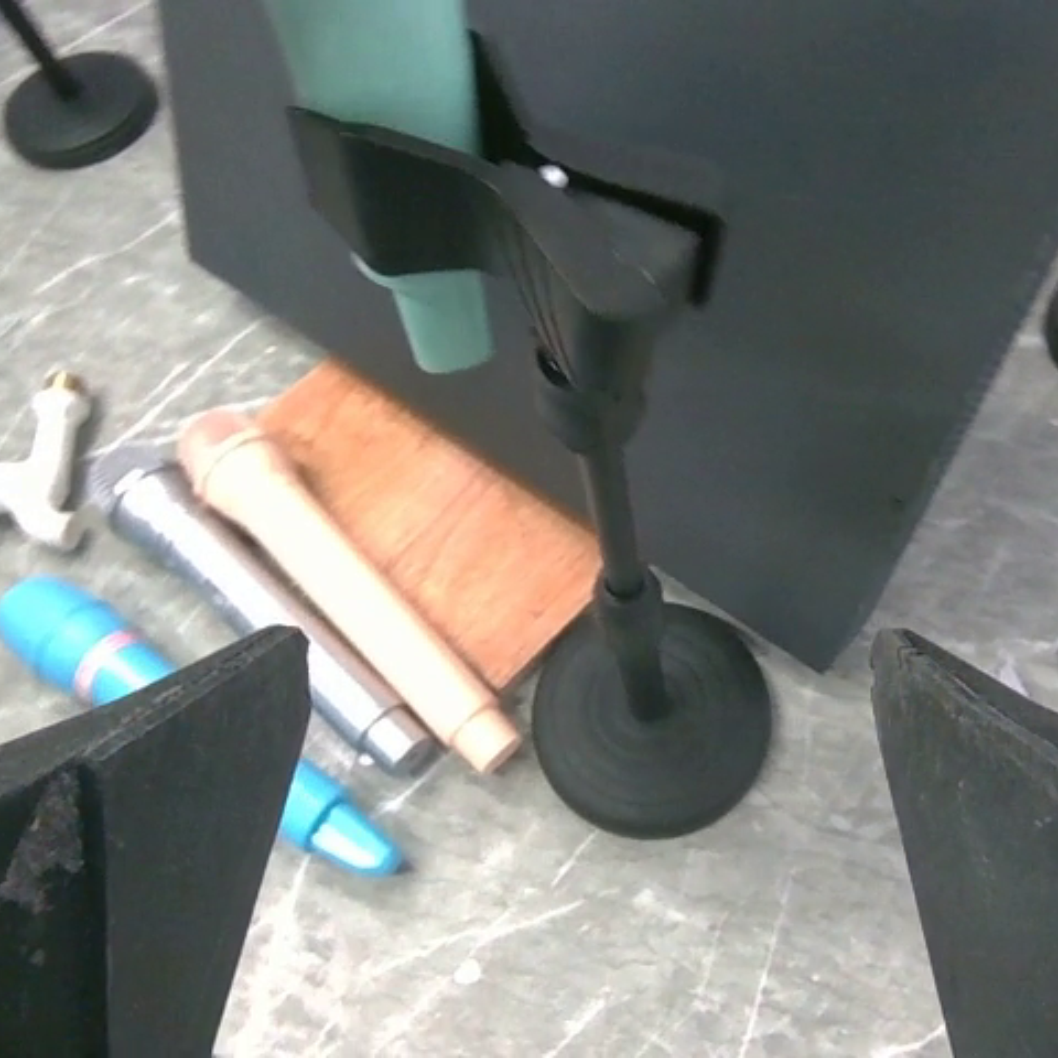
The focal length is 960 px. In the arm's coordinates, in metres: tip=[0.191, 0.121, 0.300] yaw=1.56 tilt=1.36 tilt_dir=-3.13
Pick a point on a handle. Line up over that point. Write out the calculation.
Handle: at (430, 309)
Spot straight below the gripper: (679, 895)
Gap right in the picture: about -0.038 m
Gap up in the picture: about 0.087 m
Picture right, in the arm's axes = (cos(yaw), sin(yaw)) = (cos(1.56), sin(1.56)) = (0.011, 1.000)
Picture up, in the arm's axes = (-sin(yaw), cos(yaw)) = (-1.000, 0.011)
Move = gap right * picture right + gap up * picture up = -0.038 * (0.011, 1.000) + 0.087 * (-1.000, 0.011) = (-0.087, -0.037) m
Goal = tip + move = (0.191, 0.121) + (-0.087, -0.037) = (0.104, 0.084) m
Distance to move = sqrt((-0.087)^2 + (-0.037)^2) = 0.095 m
Lined up already (within 0.02 m)? 0.095 >= 0.02, so no
